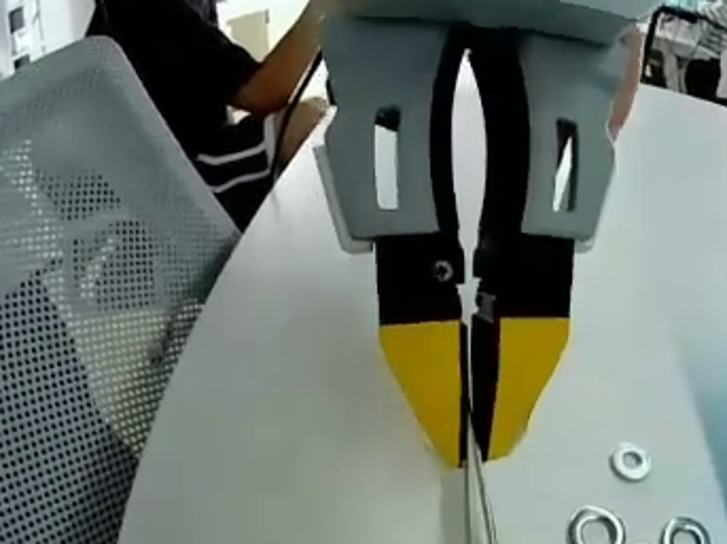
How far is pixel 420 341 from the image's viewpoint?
110mm

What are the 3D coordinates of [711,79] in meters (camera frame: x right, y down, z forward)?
(1.689, -1.175, 1.715)

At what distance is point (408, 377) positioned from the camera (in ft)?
0.368

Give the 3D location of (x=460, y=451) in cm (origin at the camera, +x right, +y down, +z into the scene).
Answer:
(2.7, 5.1, 11.7)

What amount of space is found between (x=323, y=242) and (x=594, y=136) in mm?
161

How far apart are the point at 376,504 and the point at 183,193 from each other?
195mm

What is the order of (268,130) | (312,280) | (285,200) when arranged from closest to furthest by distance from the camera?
(312,280) → (285,200) → (268,130)

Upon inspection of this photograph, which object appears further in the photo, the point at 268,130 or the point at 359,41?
the point at 268,130

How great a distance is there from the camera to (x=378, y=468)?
138 millimetres

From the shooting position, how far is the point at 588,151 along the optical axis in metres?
0.108

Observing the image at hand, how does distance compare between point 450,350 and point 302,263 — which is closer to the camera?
point 450,350

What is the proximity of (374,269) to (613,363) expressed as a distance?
119 mm

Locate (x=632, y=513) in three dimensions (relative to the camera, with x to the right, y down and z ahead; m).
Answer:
(0.084, 0.076, 0.109)

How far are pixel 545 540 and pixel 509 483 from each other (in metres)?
0.023

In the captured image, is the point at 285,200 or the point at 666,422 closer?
the point at 666,422

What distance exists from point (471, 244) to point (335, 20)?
152mm

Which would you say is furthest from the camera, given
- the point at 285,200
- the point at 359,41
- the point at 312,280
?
the point at 285,200

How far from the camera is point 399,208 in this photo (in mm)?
106

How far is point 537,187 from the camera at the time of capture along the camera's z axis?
0.109 m

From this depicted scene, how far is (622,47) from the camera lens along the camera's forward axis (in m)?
0.103

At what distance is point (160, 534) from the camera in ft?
0.414

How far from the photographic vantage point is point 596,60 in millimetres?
104

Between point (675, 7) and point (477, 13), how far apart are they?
72.89 inches
